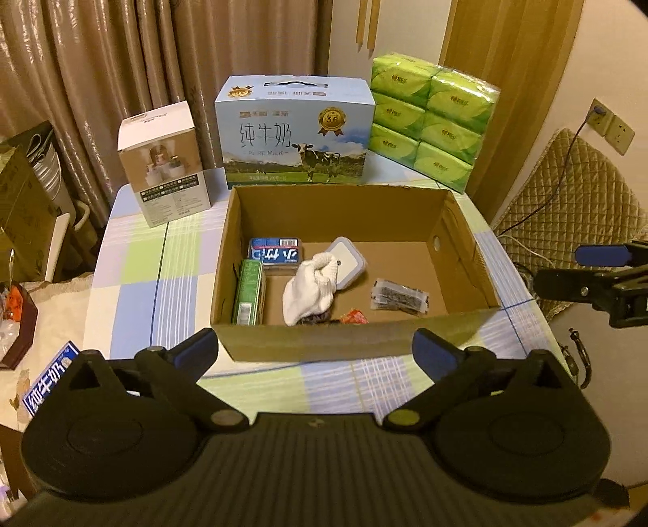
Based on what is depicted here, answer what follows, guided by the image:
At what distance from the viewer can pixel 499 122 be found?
27.11 inches

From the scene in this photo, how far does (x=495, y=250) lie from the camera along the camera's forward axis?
1.754 feet

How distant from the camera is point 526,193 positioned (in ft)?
2.642

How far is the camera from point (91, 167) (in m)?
1.188

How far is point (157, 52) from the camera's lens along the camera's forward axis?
89.9cm

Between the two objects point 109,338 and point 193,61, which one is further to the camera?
point 193,61

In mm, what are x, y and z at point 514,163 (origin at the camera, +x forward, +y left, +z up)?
(852, -687, 331)

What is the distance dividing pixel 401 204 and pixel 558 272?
0.266 metres

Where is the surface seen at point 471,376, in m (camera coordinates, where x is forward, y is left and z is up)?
(0.075, -0.045, -0.034)

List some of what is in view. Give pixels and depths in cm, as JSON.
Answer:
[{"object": "dark sachet", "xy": [398, 294], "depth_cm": 43.7}, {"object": "blue packet", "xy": [276, 251], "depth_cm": 46.1}, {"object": "green carton", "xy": [248, 292], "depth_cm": 39.1}, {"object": "white bunched sock", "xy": [310, 290], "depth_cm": 39.2}, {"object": "open brown cardboard box", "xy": [324, 341], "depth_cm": 32.6}, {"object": "checked worktop", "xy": [138, 283], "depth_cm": 44.4}]

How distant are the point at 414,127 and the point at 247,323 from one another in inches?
20.26

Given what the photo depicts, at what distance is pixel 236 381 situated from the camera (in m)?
0.372

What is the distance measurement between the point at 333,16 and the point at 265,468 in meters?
1.385

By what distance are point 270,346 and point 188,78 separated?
1.266m

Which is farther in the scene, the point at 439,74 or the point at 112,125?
the point at 112,125

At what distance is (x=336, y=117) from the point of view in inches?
18.52

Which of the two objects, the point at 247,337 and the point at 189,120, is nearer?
the point at 247,337

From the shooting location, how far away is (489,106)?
1.439 feet
